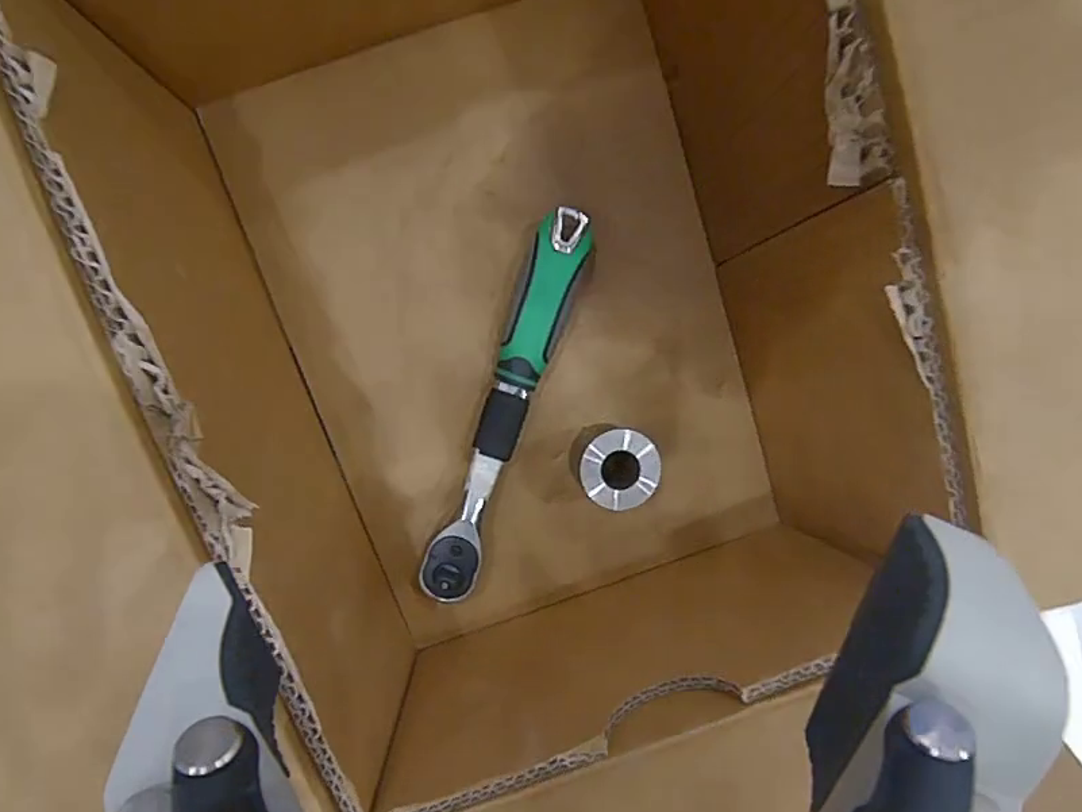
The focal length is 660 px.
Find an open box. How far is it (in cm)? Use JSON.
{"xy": [420, 54], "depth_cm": 30.4}
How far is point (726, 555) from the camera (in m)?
0.348
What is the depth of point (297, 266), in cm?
31.6
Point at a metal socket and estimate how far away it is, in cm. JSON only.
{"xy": [616, 464], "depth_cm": 31.3}
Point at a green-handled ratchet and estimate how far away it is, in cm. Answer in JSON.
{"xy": [507, 406], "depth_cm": 32.2}
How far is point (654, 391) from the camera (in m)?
0.347
